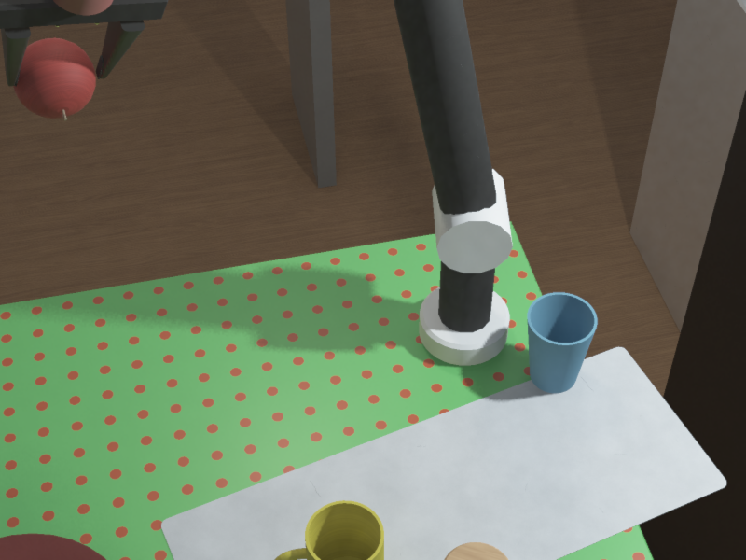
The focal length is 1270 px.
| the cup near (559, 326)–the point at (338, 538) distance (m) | 0.4 |
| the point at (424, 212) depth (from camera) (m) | 2.8 |
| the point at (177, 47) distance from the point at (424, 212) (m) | 0.8 |
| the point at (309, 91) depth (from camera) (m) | 2.7 |
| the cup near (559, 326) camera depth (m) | 1.4 |
